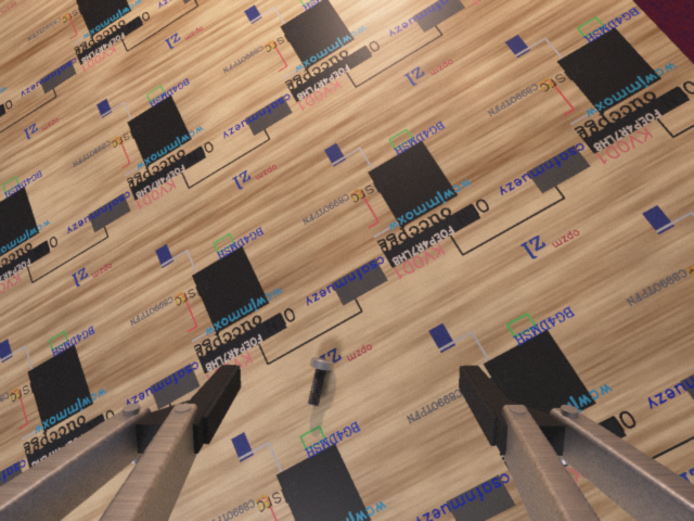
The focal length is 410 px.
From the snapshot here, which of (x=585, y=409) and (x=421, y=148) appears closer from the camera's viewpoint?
(x=585, y=409)

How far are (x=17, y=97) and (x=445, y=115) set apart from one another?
38.2 centimetres

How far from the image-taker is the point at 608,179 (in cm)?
26.0

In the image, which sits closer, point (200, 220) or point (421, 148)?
point (421, 148)

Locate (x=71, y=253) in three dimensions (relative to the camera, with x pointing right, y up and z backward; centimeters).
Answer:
(-22.1, 0.6, -32.7)

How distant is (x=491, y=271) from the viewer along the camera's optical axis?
0.262 m

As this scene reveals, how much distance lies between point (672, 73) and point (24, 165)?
1.648 ft

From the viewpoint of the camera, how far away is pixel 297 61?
1.056 ft

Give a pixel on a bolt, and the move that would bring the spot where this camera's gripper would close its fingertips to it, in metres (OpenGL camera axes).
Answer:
(318, 379), offset (-0.019, -0.031, -0.104)

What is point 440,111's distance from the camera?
291 millimetres

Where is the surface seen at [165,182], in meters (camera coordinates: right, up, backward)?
(-0.144, 0.061, -0.323)

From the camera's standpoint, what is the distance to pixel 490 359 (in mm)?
252

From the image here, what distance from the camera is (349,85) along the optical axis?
30.9cm

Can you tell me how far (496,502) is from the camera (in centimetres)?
23.6

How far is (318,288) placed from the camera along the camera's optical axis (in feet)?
0.925

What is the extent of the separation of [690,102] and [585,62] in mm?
69

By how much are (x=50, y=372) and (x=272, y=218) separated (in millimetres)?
206

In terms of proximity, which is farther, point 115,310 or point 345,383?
point 115,310
